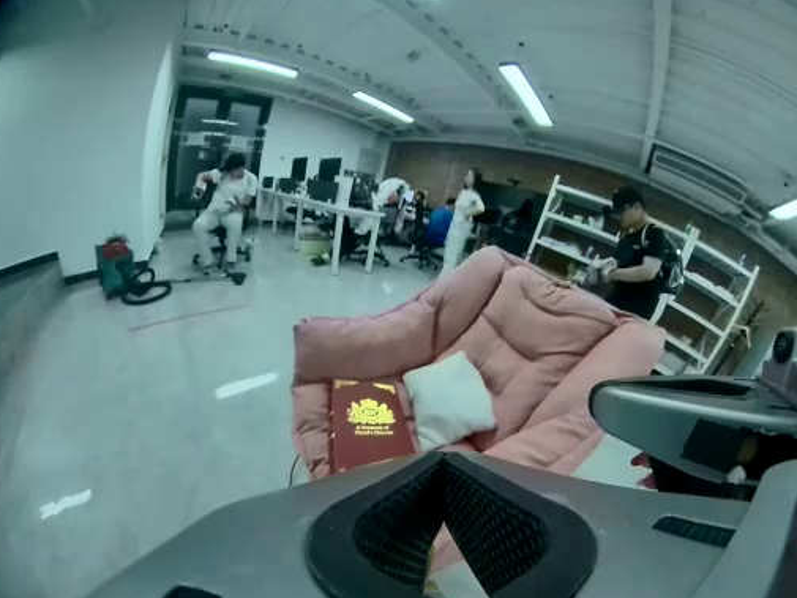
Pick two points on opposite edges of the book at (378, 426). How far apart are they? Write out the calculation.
True size ≈ 17.4 cm
Edge pixels: (330, 426), (411, 426)
Size in pixels = 411 - 330 = 81 px
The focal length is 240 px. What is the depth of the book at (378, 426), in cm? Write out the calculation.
Depth = focal length · true size / size in pixels = 240 · 17.4 / 81 = 51.6 cm
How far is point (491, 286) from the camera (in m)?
0.745
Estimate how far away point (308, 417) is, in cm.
50.1
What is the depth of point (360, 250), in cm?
315.6
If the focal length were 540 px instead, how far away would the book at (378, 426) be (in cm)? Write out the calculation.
Depth = focal length · true size / size in pixels = 540 · 17.4 / 81 = 116.0 cm
